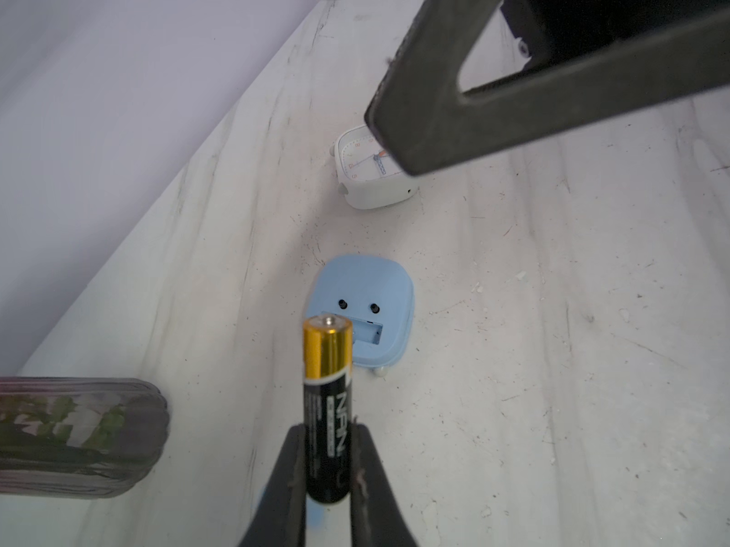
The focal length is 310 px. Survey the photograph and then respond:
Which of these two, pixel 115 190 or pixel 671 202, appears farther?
pixel 115 190

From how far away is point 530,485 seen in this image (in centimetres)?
22.9

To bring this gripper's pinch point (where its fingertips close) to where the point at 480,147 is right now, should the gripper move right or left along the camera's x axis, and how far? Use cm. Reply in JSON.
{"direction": "right", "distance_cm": 3.2}

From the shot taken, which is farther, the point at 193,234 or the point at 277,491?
the point at 193,234

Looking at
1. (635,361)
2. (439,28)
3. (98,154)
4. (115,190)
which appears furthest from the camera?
(115,190)

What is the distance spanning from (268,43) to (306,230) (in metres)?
0.429

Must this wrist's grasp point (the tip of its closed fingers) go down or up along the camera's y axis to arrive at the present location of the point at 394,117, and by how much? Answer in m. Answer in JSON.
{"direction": "up", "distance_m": 0.077}

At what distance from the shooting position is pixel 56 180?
1.233 feet

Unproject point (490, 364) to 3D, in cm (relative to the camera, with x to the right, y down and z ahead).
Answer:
(10.0, 7.0, 26.6)

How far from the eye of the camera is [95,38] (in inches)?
14.28

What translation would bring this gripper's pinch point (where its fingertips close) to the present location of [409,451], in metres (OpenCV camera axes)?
(0.044, 0.083, 0.157)

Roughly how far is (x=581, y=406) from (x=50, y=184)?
2.074ft

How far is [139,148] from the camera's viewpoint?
1.467 ft

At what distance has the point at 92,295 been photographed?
420 mm

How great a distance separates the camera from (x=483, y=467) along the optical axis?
238 mm

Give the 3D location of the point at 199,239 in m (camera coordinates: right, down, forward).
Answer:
(-0.238, -0.046, 0.414)

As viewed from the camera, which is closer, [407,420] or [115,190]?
[407,420]

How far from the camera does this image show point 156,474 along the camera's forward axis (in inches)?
11.35

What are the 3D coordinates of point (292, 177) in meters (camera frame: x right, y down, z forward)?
(-0.104, -0.126, 0.419)

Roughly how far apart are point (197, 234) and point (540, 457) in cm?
44.5

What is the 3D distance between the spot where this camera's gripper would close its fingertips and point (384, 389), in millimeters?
188

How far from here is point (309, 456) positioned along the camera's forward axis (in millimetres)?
86

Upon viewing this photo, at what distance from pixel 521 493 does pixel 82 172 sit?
1.994ft

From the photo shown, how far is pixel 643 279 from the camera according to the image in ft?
0.882

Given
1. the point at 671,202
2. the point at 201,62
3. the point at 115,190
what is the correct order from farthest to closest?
the point at 201,62, the point at 115,190, the point at 671,202

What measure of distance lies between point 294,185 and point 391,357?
0.861ft

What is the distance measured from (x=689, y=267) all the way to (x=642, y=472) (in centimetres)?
14.9
